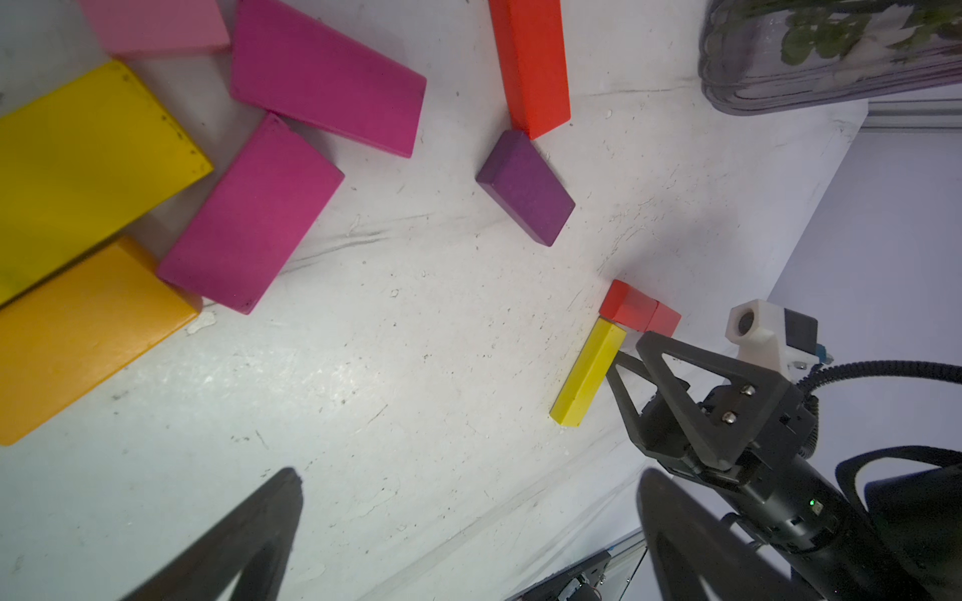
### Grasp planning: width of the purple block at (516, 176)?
Approximately 3.2 centimeters.

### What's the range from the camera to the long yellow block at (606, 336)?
Approximately 27.2 centimeters.

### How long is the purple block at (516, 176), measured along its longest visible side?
Approximately 5.7 centimeters.

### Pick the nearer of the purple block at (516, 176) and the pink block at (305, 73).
The pink block.

